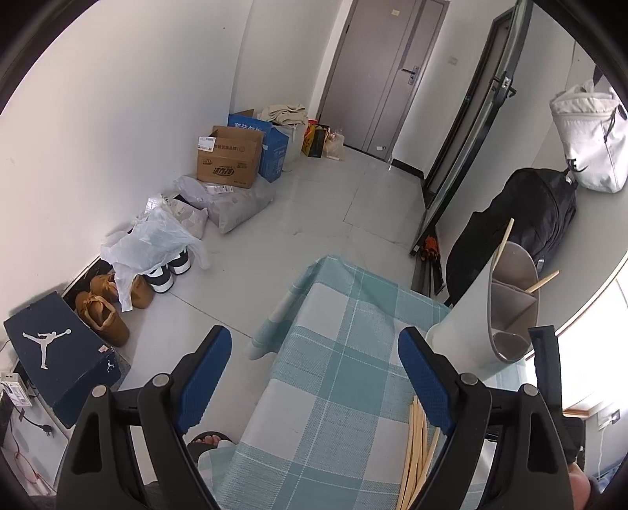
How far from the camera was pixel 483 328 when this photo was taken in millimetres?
188

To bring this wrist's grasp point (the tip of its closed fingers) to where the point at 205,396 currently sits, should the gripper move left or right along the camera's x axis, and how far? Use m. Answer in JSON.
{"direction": "left", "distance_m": 0.040}

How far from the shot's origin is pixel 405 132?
6.317 feet

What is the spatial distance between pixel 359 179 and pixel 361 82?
3.588 feet

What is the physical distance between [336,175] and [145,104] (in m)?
1.306

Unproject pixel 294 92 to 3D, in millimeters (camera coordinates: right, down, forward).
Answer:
(-146, -1389, 1539)

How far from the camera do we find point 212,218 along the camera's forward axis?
928 millimetres

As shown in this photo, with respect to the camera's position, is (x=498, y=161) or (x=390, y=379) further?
(x=498, y=161)

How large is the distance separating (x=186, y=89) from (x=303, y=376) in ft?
3.259

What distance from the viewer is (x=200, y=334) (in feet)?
2.072

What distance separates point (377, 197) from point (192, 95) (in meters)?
1.251

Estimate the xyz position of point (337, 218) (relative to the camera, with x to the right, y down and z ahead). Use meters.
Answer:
(0.123, -0.256, 1.210)

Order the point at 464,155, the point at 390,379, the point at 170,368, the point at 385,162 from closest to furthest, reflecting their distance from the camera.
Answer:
the point at 390,379
the point at 170,368
the point at 464,155
the point at 385,162

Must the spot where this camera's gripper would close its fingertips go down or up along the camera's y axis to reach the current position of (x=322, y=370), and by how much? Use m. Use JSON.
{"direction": "down", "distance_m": 0.072}

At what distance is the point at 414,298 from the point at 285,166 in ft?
4.288

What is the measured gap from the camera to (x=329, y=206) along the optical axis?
1.271m

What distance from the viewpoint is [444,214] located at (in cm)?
122.3

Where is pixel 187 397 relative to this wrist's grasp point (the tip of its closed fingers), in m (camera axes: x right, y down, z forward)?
(-0.041, 0.007, -0.067)

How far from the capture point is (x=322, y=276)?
1.091 ft

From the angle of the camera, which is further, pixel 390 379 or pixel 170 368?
pixel 170 368

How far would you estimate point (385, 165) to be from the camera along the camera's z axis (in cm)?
209.7

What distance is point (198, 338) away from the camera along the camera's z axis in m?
0.619

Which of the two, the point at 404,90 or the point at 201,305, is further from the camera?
the point at 404,90

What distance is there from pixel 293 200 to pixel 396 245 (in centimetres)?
57.7

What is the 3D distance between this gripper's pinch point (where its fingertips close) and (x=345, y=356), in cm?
14.7

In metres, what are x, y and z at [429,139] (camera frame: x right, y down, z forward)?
(1.101, -1.223, 1.852)

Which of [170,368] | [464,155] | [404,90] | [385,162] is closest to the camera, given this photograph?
[170,368]
